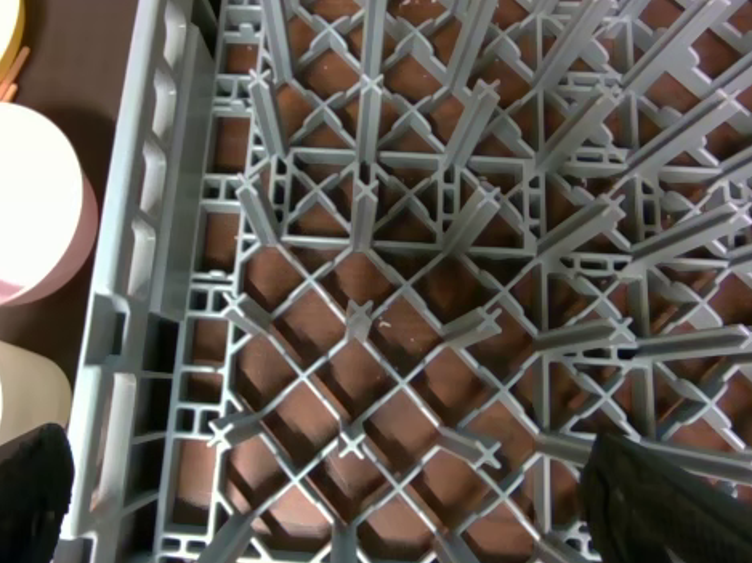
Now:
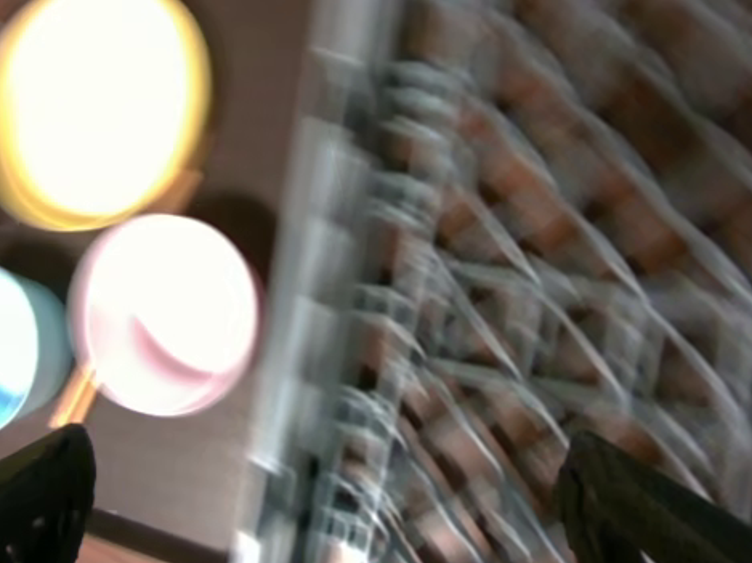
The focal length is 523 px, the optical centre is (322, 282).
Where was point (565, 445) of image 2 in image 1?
[403, 292]
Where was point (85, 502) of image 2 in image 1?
on the gripper
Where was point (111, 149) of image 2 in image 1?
out of view
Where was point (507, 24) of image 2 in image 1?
out of view
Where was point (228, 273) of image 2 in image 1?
[57, 167]
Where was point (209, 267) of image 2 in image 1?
[35, 166]
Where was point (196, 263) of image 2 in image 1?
[19, 164]
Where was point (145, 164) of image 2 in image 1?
out of view
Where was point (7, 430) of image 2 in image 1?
out of view
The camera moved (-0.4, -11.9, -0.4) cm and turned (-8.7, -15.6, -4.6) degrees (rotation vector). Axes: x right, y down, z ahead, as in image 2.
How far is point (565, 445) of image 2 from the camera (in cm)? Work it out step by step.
Same point in image 1: (403, 292)
Lens distortion: small
Corrected for the turn = (403, 292) rotated by (8.7, 15.6, 4.6) degrees = (563, 222)
Parallax in y = 222 - 445 = -223 px
Pixels from centre = 222 - 282 = -60 px
Depth = (focal length * move down - pixels from centre * move ahead) / parallax = (523 * (-11.9) - (-60) * (-0.4)) / (-223) = (-6223.7 - 24) / (-223) = -6247.7 / (-223) = 28.0 cm
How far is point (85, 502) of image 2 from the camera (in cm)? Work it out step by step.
Same point in image 1: it moves with the camera, so can't triangulate
Estimated depth ~ 9.2 cm
